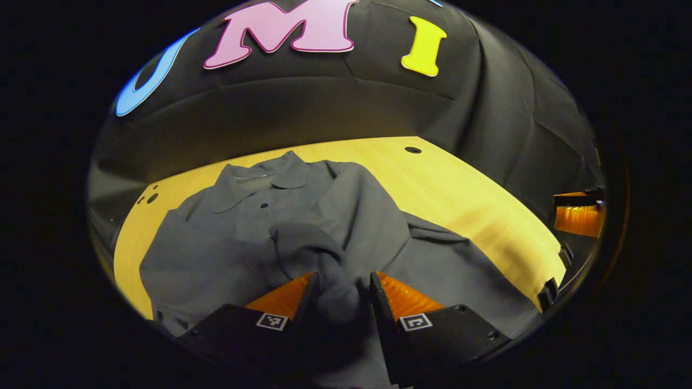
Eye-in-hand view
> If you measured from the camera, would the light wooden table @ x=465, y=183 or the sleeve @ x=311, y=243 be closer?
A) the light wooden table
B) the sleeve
B
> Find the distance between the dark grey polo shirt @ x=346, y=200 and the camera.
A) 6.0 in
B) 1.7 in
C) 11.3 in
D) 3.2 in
C
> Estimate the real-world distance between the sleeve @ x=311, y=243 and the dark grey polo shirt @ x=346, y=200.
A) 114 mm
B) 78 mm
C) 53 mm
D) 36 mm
A
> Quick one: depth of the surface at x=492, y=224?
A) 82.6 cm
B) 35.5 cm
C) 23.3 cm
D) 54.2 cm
C
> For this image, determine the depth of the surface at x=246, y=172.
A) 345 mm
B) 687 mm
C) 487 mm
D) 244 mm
A
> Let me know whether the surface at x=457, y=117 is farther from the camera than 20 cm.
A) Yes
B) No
A
